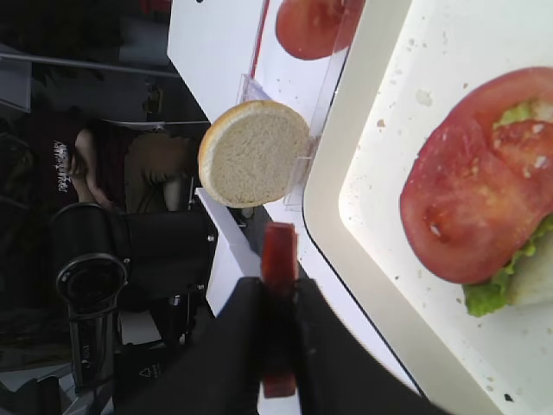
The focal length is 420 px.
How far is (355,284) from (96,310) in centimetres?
30.0

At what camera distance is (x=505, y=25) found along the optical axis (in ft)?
0.61

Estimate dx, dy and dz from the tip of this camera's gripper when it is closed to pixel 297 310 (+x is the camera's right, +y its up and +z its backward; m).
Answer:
(0.005, 0.005, 0.019)

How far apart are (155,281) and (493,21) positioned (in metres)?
0.39

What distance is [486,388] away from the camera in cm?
19.7

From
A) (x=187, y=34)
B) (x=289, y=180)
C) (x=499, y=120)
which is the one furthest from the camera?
(x=187, y=34)

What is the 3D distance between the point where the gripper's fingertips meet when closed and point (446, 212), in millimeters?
94

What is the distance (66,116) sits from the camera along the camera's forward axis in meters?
1.95

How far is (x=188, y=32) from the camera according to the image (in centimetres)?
61.7

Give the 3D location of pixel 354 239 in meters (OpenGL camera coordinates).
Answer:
(0.050, -0.030, -0.280)

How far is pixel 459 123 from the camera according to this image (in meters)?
0.18

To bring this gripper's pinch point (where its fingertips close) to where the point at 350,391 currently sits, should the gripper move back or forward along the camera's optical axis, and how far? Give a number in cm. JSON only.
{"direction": "back", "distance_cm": 5.2}

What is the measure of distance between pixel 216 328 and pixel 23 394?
57.6cm

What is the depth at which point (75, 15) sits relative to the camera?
2984mm

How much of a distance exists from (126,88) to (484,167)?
3.70 metres

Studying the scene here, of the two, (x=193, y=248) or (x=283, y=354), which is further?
(x=193, y=248)

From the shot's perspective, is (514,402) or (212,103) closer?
(514,402)

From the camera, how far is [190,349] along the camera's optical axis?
0.265 feet

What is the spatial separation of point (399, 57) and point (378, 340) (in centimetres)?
17.2

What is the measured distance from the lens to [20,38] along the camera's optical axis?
2898mm

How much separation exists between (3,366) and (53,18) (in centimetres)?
236.8

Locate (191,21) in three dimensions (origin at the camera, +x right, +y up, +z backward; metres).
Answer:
(-0.125, 0.247, -0.607)

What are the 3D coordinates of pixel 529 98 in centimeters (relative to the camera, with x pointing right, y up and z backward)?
(8.9, 3.4, -15.2)

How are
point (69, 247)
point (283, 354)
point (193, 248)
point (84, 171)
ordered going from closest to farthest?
1. point (283, 354)
2. point (69, 247)
3. point (193, 248)
4. point (84, 171)

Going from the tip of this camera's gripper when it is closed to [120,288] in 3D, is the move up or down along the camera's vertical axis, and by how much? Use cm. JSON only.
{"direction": "down", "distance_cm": 6.1}

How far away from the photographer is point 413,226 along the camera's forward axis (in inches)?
7.45

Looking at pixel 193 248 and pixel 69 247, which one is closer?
pixel 69 247
